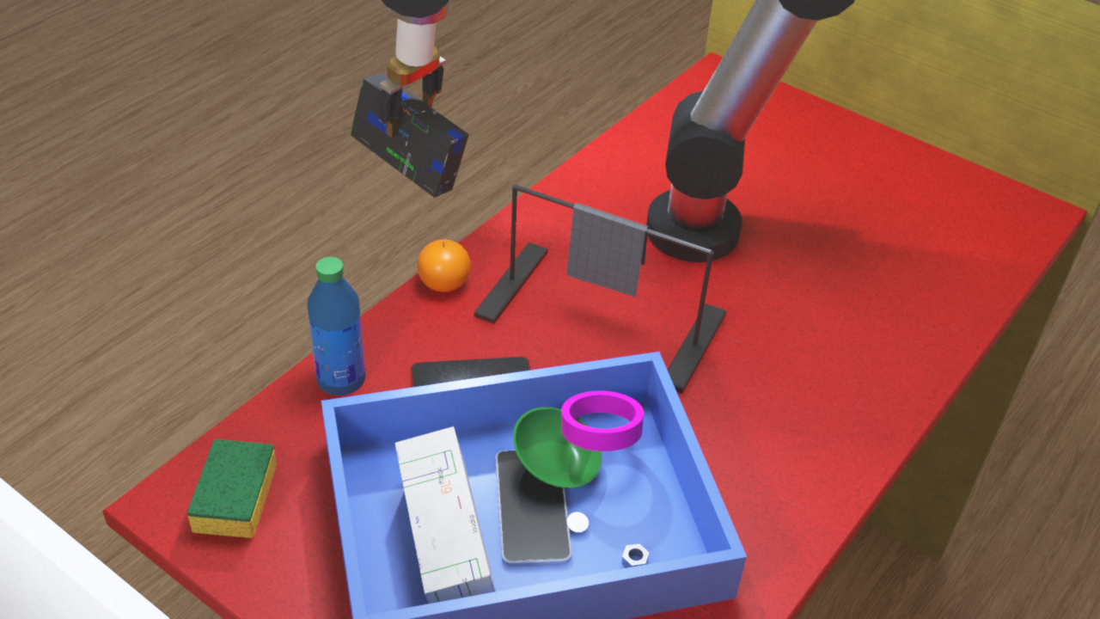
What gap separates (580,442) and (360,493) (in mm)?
255

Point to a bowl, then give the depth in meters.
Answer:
(553,450), 1.424 meters

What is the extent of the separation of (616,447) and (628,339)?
0.250 meters

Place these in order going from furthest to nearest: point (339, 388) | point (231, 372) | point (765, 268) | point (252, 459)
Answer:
1. point (231, 372)
2. point (765, 268)
3. point (339, 388)
4. point (252, 459)

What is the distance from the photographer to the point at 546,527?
1355 millimetres

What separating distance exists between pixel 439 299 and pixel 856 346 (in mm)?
548

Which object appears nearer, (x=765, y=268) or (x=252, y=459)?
(x=252, y=459)

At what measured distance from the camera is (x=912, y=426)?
150.2 centimetres

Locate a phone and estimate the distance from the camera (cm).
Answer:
[530,516], 136.5 cm

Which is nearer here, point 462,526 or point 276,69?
point 462,526

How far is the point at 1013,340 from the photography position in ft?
6.692

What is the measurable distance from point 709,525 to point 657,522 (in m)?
0.070

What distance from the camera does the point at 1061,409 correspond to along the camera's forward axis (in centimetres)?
275.4

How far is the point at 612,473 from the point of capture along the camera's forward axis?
1.425m

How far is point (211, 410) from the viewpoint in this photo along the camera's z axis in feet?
8.663

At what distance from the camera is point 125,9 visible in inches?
150.14

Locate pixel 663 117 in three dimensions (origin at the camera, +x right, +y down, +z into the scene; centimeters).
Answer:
(18.1, -30.5, 195.9)

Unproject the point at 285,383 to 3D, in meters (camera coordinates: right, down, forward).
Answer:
(-0.323, 0.091, 1.508)

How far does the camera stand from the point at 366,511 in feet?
4.493
